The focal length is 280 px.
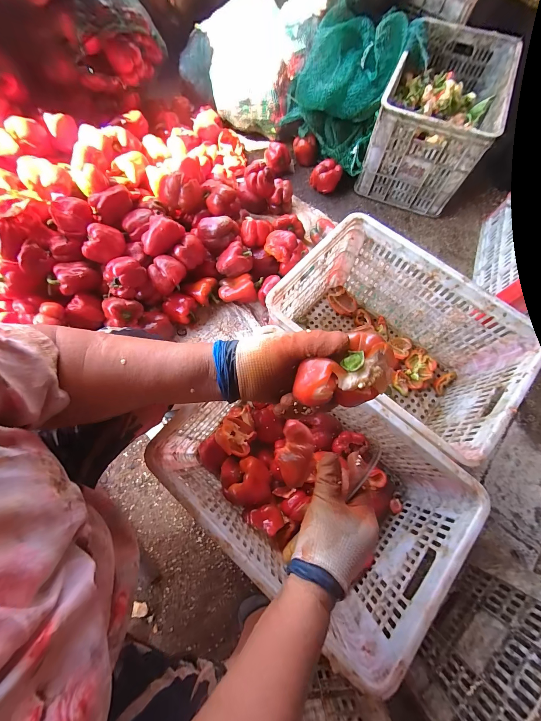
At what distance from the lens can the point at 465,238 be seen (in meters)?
1.012

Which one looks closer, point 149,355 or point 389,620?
point 149,355

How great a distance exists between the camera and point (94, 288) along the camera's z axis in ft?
2.539

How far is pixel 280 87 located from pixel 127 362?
4.061ft

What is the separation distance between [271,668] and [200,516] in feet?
0.838

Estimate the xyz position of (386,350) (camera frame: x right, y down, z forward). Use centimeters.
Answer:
(10.7, -0.9, 25.3)

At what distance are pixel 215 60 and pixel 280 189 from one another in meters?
0.911

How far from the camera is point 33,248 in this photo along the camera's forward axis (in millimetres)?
713

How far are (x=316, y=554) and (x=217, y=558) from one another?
0.547 meters

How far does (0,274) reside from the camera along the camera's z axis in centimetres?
70.5

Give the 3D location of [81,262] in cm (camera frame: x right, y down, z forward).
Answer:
(-52.8, -27.3, 76.7)

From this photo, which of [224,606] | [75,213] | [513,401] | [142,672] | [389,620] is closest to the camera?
[142,672]

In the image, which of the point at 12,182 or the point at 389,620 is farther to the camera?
the point at 12,182

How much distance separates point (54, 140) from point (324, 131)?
90.6 cm

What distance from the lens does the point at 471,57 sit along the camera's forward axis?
0.975 m

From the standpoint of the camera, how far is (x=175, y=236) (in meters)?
0.782

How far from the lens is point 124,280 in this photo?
754mm

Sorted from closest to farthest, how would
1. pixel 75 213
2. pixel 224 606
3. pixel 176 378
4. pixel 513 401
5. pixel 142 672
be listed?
pixel 176 378
pixel 142 672
pixel 513 401
pixel 224 606
pixel 75 213

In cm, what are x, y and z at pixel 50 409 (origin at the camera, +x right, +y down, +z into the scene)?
(-20.1, 4.4, 25.2)

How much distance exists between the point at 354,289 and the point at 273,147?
66.7 centimetres

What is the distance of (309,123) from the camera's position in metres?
1.010

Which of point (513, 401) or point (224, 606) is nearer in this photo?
point (513, 401)

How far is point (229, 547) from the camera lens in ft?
1.436
